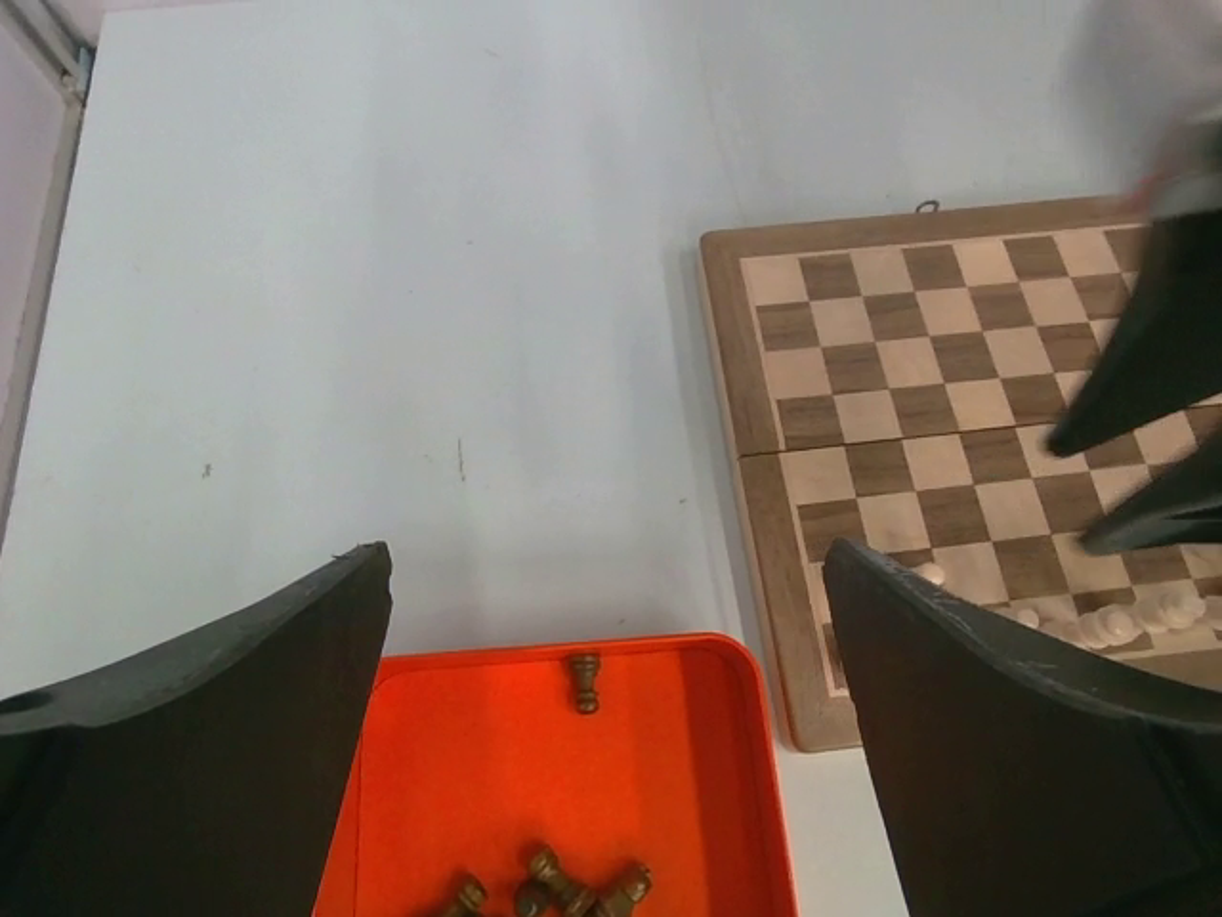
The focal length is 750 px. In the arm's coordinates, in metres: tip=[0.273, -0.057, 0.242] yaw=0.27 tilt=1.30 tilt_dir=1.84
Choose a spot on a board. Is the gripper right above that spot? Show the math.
Board: at (902, 354)
Where the gripper would land: (619, 692)
Offset right in the image: about 0.155 m
Offset up in the image: about 0.172 m
Image right, in the arm's axes = (cos(yaw), sin(yaw)) = (cos(0.27), sin(0.27)) = (0.964, 0.267)
Image up, in the arm's axes = (-sin(yaw), cos(yaw)) = (-0.267, 0.964)
Move = offset right * image right + offset up * image up = 0.155 * (0.964, 0.267) + 0.172 * (-0.267, 0.964) = (0.103, 0.207) m
New position = tip + move = (0.273, -0.057) + (0.103, 0.207) = (0.376, 0.150) m
Length of the move = sqrt(0.103^2 + 0.207^2) = 0.231 m
Lined up (within 0.02 m)? 0.231 >= 0.02, so no
